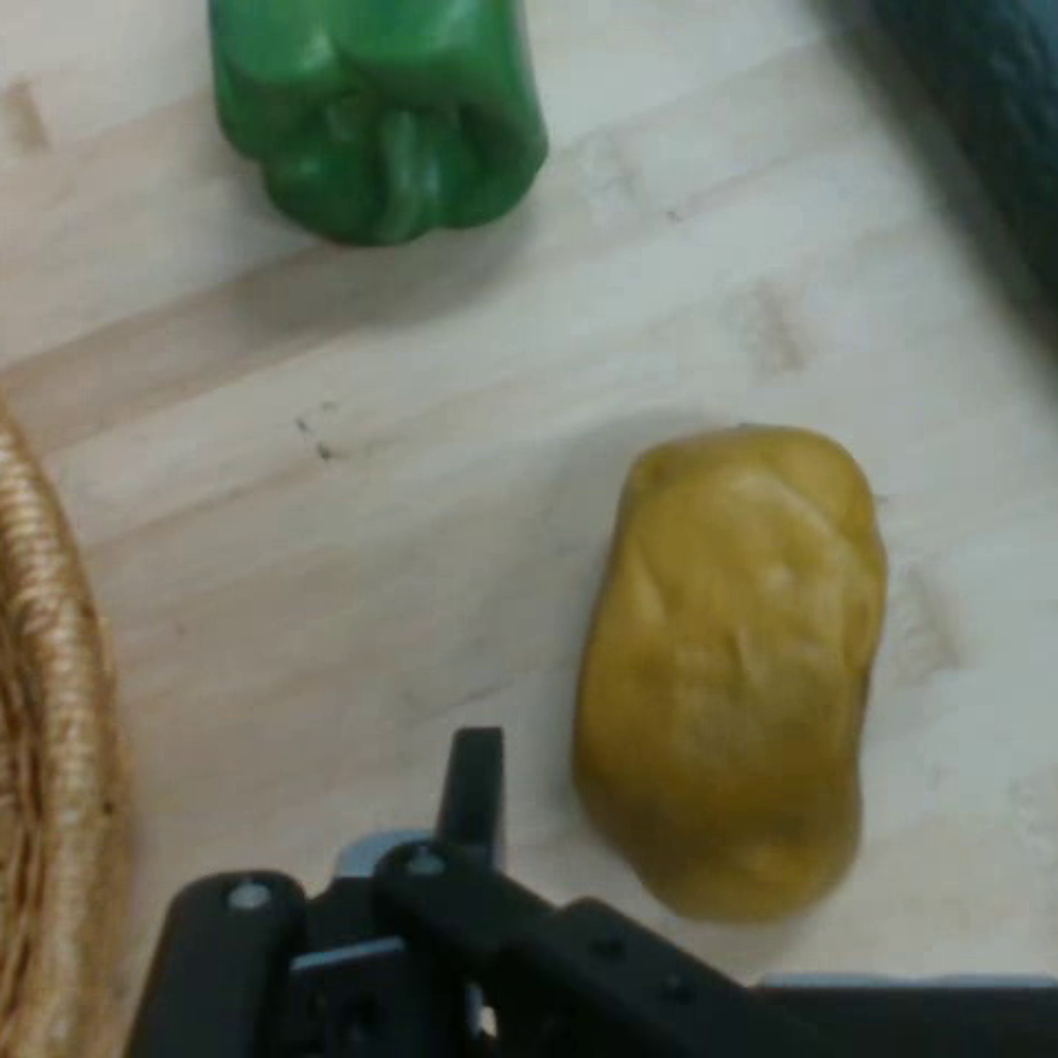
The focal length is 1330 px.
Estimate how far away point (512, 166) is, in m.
0.283
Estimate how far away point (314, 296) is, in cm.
30.1
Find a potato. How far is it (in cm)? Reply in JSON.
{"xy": [732, 660], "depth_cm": 22.7}
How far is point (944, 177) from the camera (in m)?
0.294
